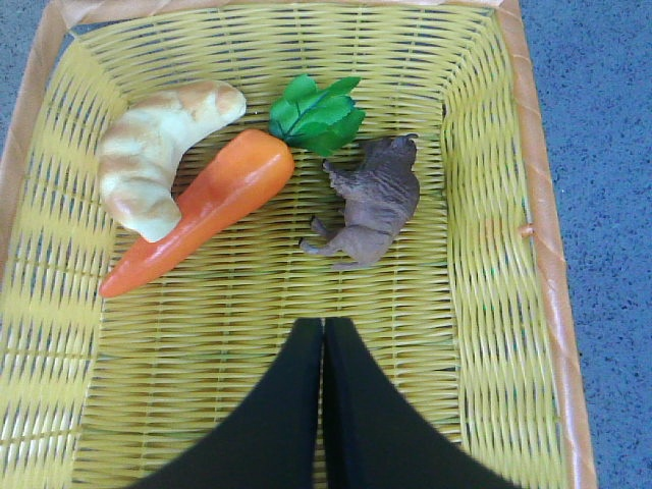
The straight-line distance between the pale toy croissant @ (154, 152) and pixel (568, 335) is 9.4 in.
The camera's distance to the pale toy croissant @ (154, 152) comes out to 11.4 in.
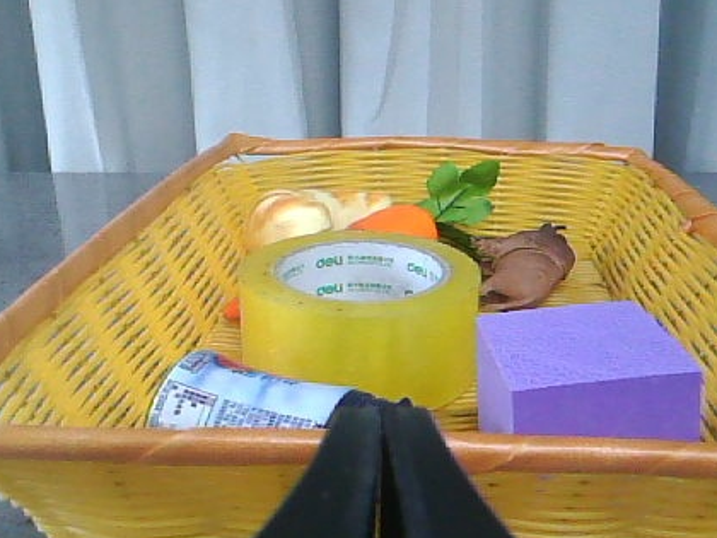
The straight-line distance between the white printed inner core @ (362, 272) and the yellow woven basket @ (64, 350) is 6.1 in.
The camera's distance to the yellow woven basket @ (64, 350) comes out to 12.3 in.
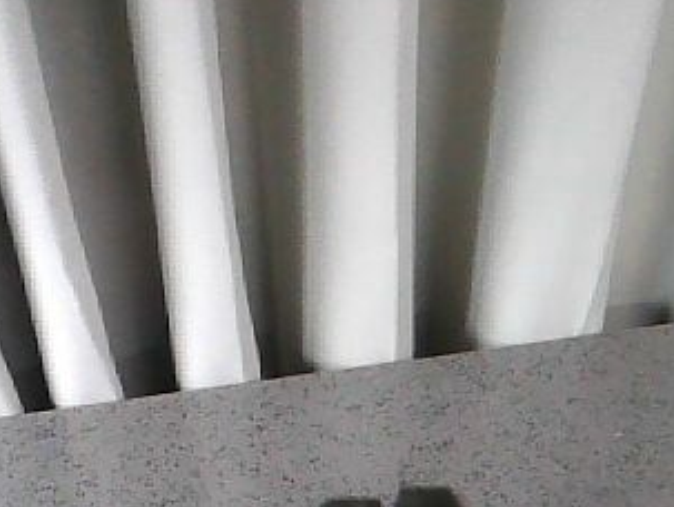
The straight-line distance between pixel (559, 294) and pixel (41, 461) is 12.3 in.
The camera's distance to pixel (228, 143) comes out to 21.8 in.
